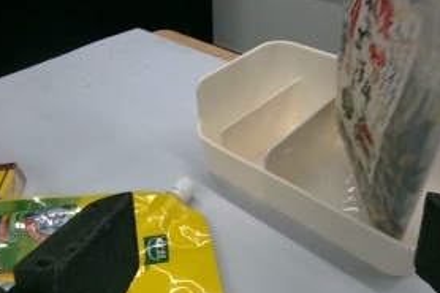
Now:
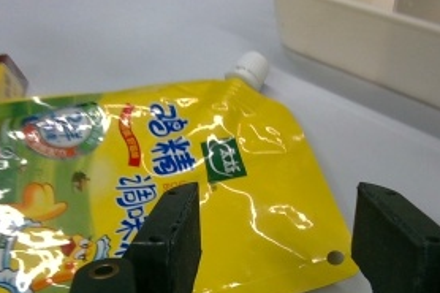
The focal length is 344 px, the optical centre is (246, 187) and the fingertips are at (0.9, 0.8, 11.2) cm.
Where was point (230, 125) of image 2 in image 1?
[164, 226]
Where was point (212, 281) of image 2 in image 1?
out of view
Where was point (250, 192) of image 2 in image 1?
[170, 272]
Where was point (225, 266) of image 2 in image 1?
out of view
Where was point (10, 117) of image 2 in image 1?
[15, 212]
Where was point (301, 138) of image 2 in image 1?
[208, 238]
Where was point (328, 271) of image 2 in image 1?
out of view
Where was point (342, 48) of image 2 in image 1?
[241, 181]
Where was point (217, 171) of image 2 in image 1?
[151, 257]
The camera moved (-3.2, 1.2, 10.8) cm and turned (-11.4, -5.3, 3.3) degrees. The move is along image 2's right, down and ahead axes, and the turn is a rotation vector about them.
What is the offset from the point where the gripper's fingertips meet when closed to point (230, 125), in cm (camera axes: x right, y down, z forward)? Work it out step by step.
Match in image 1: (164, 226)
Lens distortion: small
Corrected for the turn = (164, 226) rotated by (11.4, 5.3, -3.3) degrees = (198, 161)
Disparity in y = 161 - 125 = 36 px
Pixels from centre = 161 - 187 = -26 px
Depth = (focal length × move down - pixels from centre × move ahead) / disparity = (344 × 1.2 - (-26) × 10.8) / 36 = (412.8 - (-280.8)) / 36 = 693.6 / 36 = 19.3 cm
Right of the camera = (x - centre x) × depth / focal length = (230 - 246) × 19.3 / 344 = -0.9 cm
Down from the camera = (y - centre y) × depth / focal length = (125 - 187) × 19.3 / 344 = -3.5 cm
From the fingertips = (right, down, depth) - fingertips = (-0.9, -3.5, 19.3) - (0.9, 0.8, 11.2) = (-1.8, -4.3, 8.1) cm
Between the fingers? no
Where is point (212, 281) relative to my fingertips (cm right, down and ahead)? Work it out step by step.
Match in image 1: out of view, so can't triangulate
Depth ≈ 14.2 cm
Right of the camera = (x - centre x) × depth / focal length = (212 - 246) × 14.2 / 344 = -1.4 cm
Down from the camera = (y - centre y) × depth / focal length = (281 - 187) × 14.2 / 344 = 3.9 cm
From the fingertips = (right, down, depth) - fingertips = (-1.4, 3.9, 14.2) - (0.9, 0.8, 11.2) = (-2.3, 3.1, 3.0) cm
Between the fingers? no
